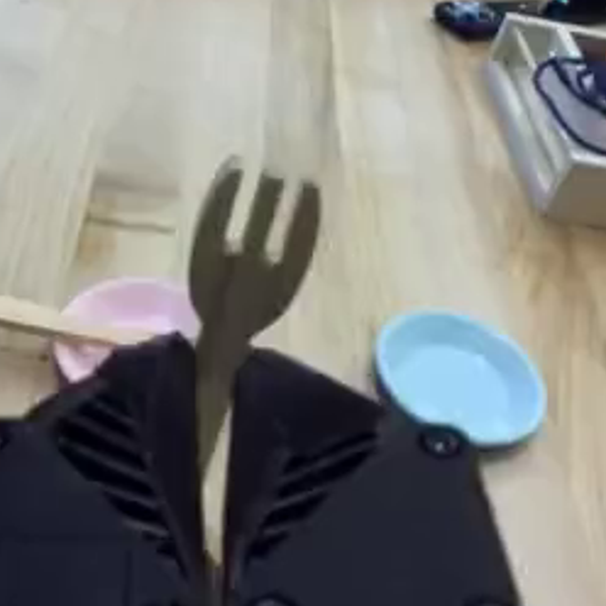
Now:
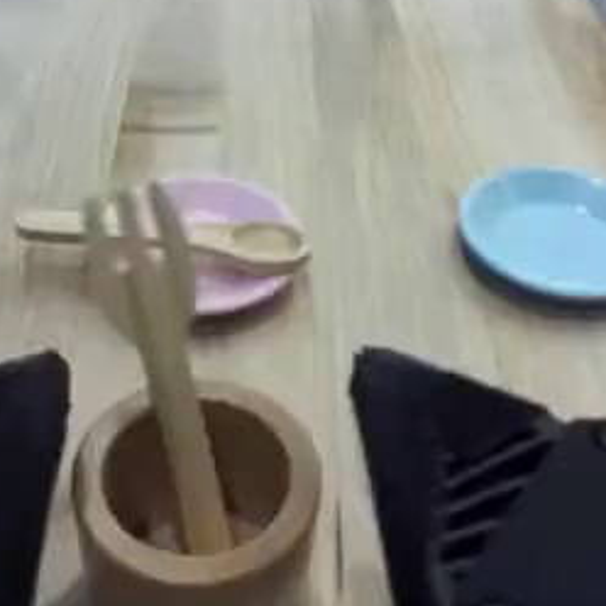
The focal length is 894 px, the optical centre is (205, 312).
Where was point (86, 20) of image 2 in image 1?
[59, 100]
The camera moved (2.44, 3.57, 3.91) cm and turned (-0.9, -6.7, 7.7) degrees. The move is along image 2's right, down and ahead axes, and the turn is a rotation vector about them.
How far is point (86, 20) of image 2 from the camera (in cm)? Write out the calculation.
Match in image 1: (59, 100)
Lens distortion: small
Without the rotation = (59, 100) rotated by (0.9, 6.7, -7.7) degrees = (137, 103)
Parallax in y = 103 - 20 = 83 px
Pixels from centre = 103 - 312 = -209 px
Depth = (focal length · move down - pixels from centre · move ahead) / parallax = (894 · 3.57 - (-209) · 3.91) / 83 = (3191.58 - (-817.19)) / 83 = 4008.77 / 83 = 48.3 cm
